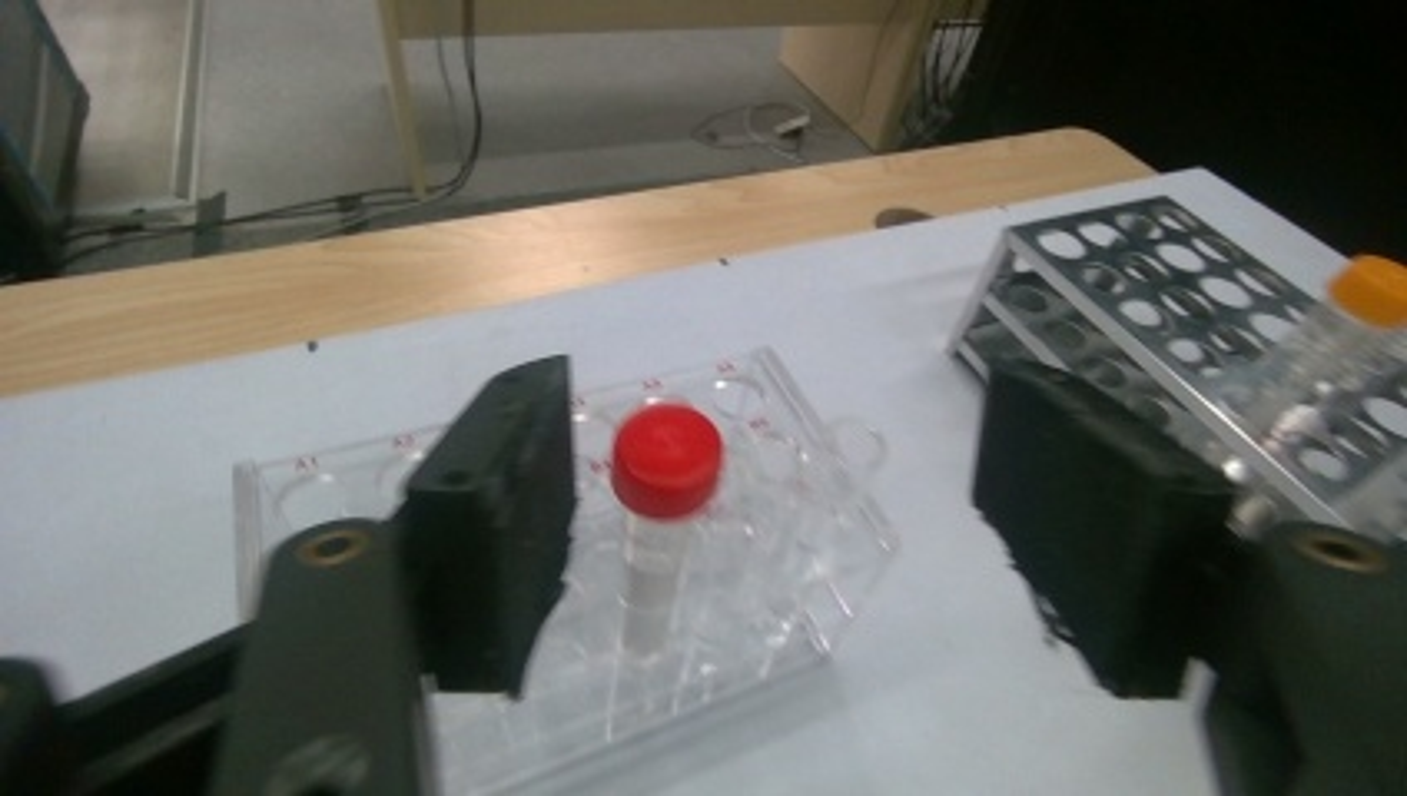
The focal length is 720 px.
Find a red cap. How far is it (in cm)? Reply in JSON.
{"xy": [665, 456], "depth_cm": 13.2}
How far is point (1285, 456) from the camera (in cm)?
23.0
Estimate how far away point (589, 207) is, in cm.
43.7
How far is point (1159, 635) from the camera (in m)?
0.07
